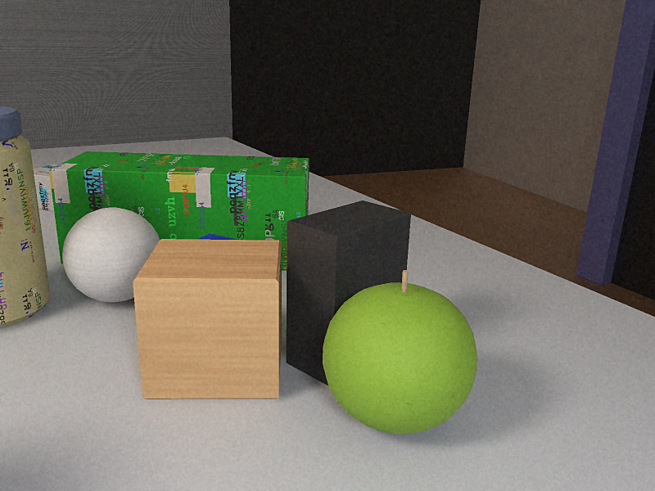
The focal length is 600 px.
required jaw opening for the block located at (210,319): 7.0 cm
the box located at (337,270) distance from lens: 30.0 cm
lens-to-block located at (210,319) distance: 29.3 cm
